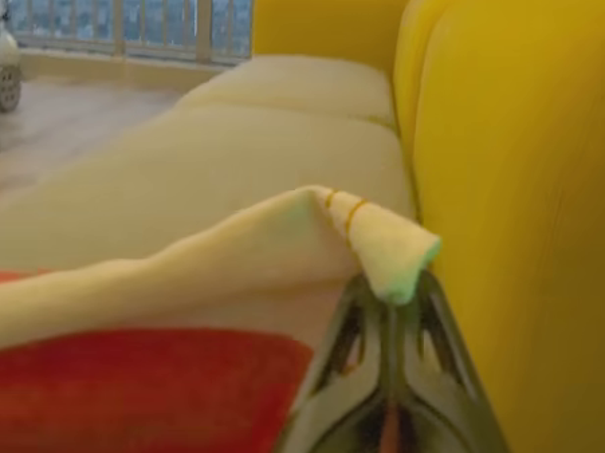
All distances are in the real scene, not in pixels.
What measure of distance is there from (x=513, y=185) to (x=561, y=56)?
108 mm

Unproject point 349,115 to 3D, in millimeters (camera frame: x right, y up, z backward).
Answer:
(116, 269, -1619)

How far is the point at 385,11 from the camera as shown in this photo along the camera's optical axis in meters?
2.628

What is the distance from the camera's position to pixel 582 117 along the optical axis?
44.0cm

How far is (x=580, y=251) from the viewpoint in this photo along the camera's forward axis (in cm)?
44.0

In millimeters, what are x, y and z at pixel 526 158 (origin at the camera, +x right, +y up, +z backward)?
(178, 54, -511)

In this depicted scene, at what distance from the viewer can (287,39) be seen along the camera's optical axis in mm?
2784

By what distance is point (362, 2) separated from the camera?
8.679 feet

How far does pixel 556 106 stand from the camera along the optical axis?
18.59 inches

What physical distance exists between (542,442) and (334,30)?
241.8 cm

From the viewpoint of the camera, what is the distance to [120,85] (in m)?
3.834

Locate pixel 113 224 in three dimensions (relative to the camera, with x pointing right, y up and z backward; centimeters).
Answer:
(-20.2, 0.2, -74.9)

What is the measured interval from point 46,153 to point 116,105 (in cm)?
94.2

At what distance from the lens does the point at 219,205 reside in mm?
830

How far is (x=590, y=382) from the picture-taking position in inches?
18.12

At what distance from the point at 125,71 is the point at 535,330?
3.709 meters
